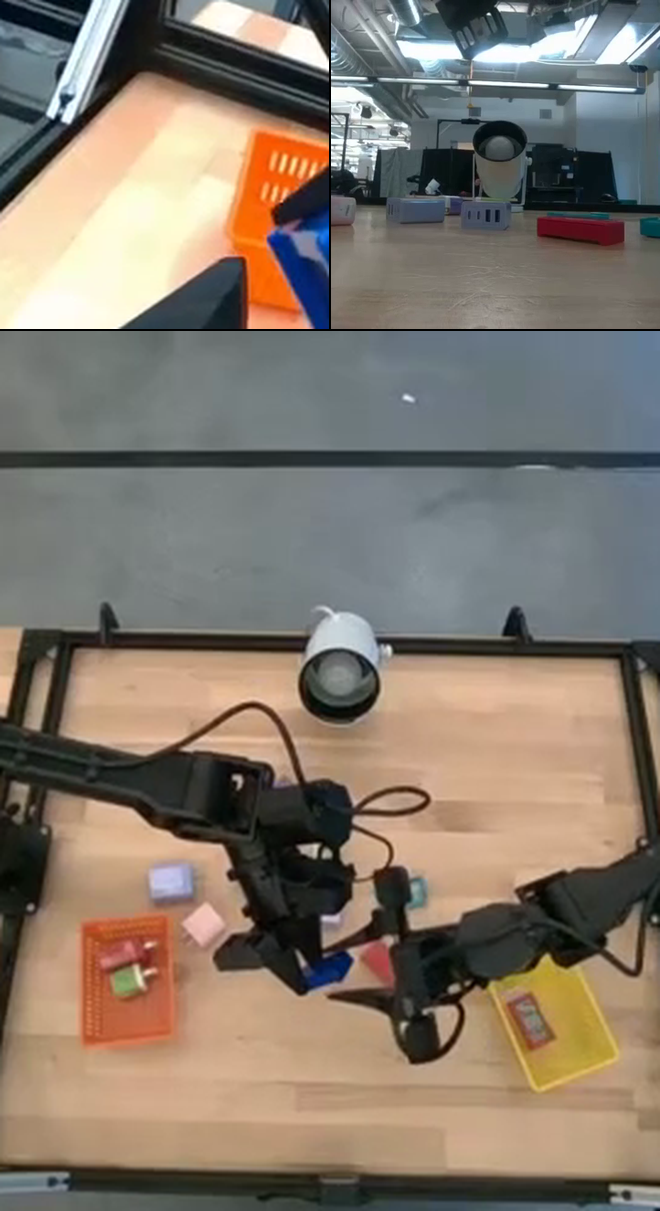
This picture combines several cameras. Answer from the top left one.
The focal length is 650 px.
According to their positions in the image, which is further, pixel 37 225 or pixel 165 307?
pixel 37 225

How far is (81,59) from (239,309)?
1.451 feet

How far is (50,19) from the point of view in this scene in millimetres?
606

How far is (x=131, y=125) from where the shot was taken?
52.2 cm

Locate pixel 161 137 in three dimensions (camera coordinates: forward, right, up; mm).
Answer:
(514, 0, 21)

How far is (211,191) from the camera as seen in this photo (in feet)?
1.542

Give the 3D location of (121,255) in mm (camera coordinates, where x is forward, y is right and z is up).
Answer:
(410, -24, -55)

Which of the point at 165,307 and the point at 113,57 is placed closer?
the point at 165,307

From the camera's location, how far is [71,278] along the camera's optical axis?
0.394 meters

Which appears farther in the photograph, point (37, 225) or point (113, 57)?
point (113, 57)

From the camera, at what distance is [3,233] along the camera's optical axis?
0.417 m

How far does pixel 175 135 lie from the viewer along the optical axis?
51.9 centimetres

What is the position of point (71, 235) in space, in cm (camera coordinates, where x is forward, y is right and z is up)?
(42.1, -5.4, -4.4)

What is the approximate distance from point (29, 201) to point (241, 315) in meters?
0.358

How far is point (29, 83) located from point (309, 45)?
1484 mm

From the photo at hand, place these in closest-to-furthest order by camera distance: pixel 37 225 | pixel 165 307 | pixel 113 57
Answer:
pixel 165 307 < pixel 37 225 < pixel 113 57

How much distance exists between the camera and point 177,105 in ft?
1.818

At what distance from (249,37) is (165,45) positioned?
11.8 centimetres

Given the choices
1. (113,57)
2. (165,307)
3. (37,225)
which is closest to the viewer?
(165,307)

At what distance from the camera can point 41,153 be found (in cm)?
47.9

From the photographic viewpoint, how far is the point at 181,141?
0.512m

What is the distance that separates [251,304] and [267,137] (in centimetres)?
11.1

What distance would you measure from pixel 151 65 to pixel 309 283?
0.485 metres
